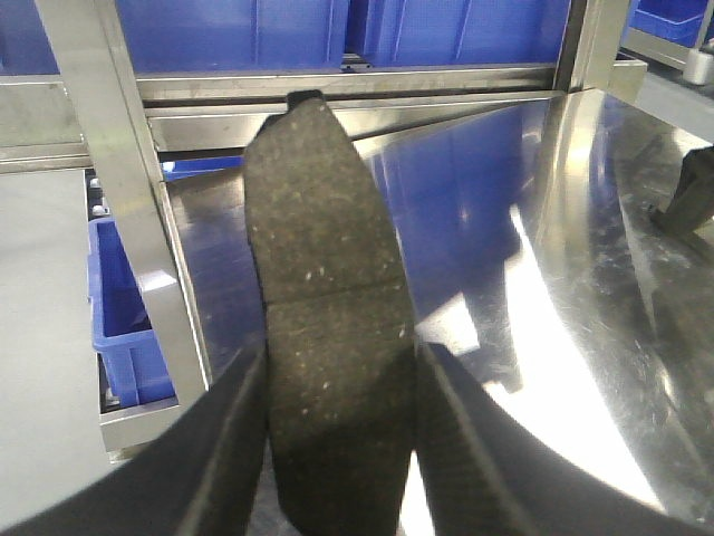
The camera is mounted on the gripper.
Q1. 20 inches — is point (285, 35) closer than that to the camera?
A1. Nope.

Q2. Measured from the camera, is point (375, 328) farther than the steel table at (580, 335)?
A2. Nope.

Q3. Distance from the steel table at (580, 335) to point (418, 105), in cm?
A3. 38.6

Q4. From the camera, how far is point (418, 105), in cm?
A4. 69.5

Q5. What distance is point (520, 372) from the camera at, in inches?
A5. 14.9

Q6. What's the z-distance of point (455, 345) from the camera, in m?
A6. 0.400

